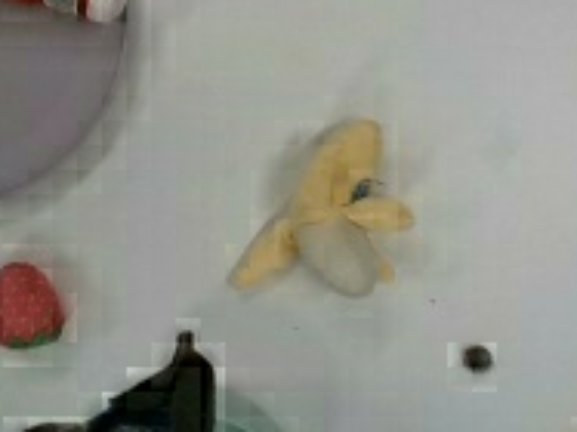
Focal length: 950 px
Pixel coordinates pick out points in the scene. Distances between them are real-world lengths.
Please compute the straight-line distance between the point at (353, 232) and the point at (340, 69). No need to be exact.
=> 11 cm
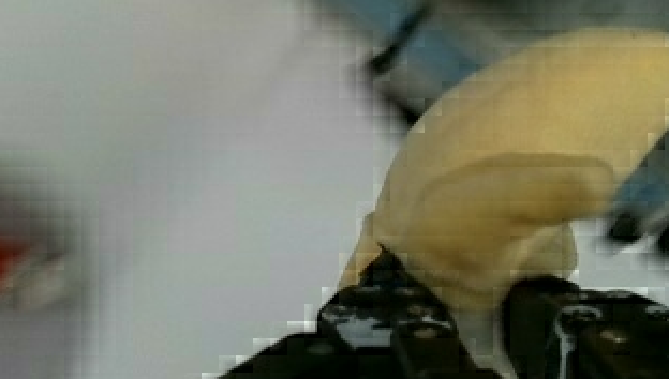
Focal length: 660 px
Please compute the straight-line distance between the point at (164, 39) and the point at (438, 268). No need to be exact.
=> 45 cm
